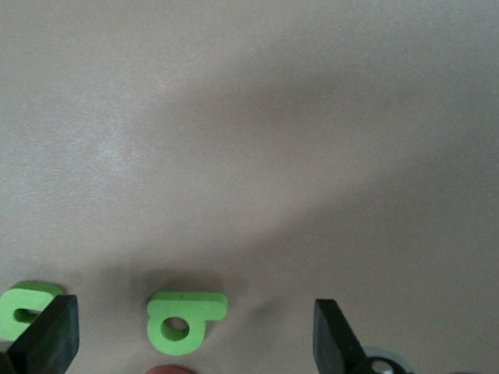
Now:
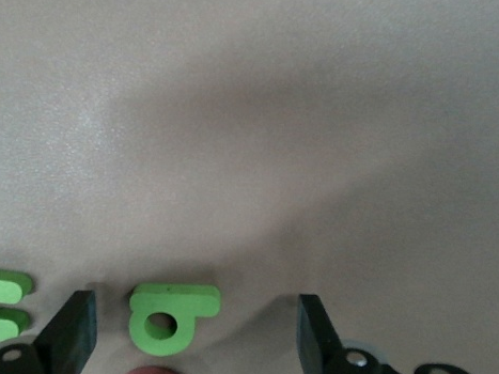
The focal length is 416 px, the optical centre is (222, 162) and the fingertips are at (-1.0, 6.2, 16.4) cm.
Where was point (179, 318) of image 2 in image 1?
[190, 322]
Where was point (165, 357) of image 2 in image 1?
[179, 356]
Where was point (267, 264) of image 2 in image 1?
[279, 268]
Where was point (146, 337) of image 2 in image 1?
[162, 338]
